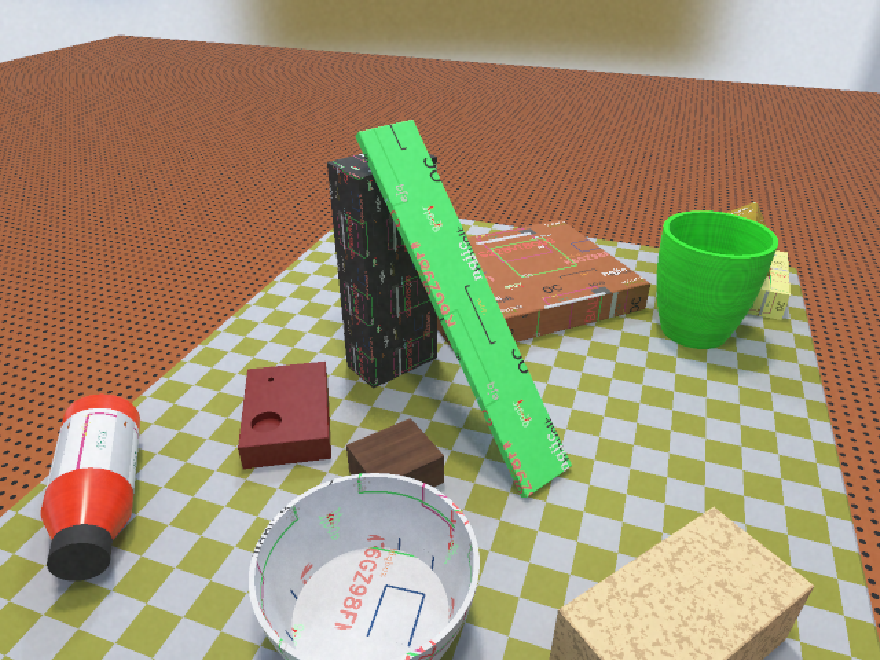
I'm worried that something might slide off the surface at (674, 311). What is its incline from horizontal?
around 78 degrees
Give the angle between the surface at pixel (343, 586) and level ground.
around 0 degrees
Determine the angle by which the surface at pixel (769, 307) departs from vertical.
around 0 degrees
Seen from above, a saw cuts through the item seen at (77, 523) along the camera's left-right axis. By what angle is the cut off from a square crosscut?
around 18 degrees
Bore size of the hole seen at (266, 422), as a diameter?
around 2 cm
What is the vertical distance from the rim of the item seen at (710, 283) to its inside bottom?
around 9 cm
